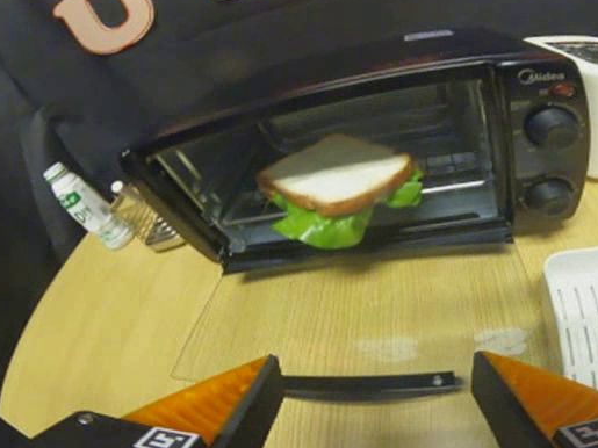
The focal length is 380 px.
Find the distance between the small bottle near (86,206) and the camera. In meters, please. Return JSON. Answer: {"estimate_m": 0.526}
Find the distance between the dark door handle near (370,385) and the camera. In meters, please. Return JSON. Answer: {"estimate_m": 0.252}
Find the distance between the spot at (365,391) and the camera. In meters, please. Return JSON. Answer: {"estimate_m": 0.252}
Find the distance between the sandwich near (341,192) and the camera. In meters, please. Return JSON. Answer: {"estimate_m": 0.277}
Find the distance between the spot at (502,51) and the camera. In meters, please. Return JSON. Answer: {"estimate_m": 0.197}
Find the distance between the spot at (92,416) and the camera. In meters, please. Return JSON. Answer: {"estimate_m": 0.084}
